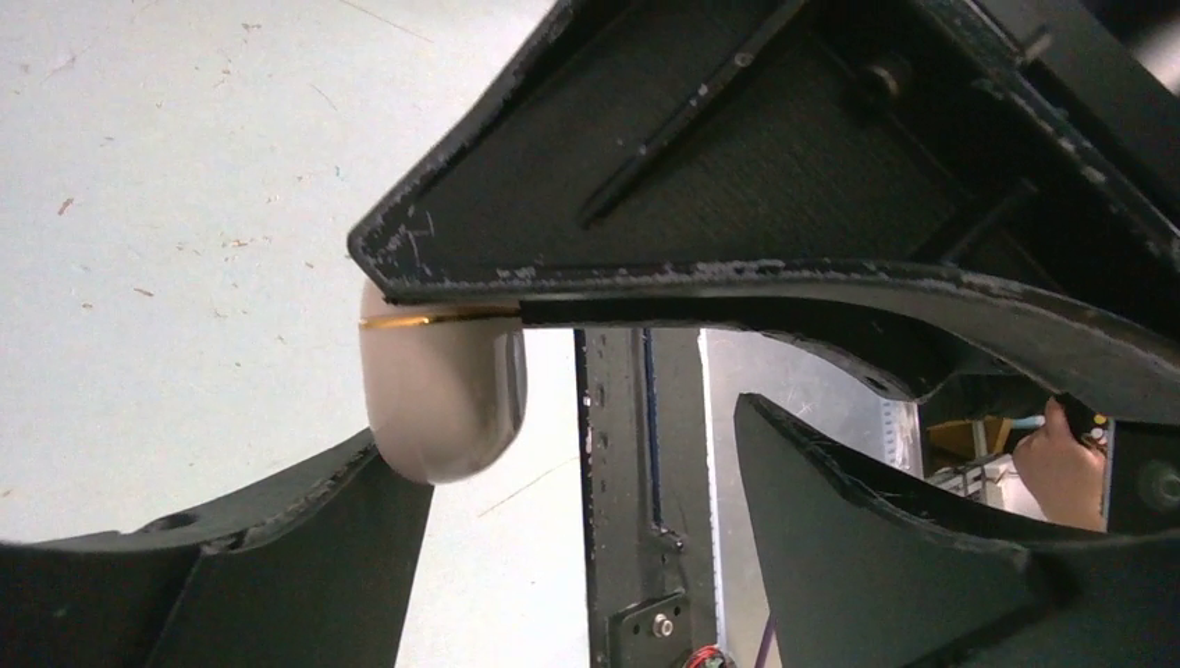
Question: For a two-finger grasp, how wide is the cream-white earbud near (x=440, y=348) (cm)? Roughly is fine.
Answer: Roughly 3 centimetres.

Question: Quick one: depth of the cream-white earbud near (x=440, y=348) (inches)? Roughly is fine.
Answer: Roughly 4 inches.

